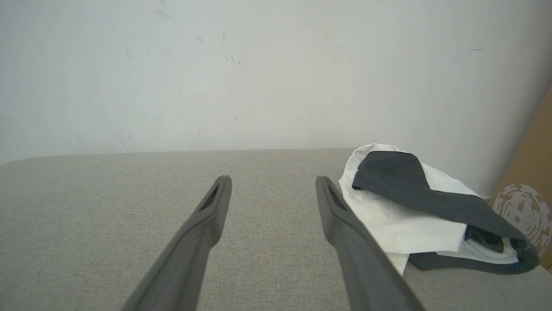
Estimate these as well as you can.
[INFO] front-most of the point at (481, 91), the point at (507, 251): point at (507, 251)
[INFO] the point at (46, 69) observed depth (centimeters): 57
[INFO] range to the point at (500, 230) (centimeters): 20
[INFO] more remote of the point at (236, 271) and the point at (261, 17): point at (261, 17)
